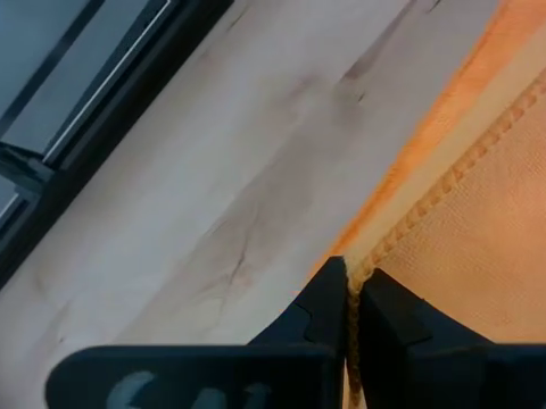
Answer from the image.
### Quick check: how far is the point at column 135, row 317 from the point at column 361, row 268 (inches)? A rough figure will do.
about 7 inches

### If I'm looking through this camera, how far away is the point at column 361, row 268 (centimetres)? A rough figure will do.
about 9 centimetres

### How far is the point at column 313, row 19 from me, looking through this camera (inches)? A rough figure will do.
about 8 inches

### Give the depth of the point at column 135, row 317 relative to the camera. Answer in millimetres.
about 233 millimetres

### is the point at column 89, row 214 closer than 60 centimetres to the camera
yes

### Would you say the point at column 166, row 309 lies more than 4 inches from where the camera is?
yes

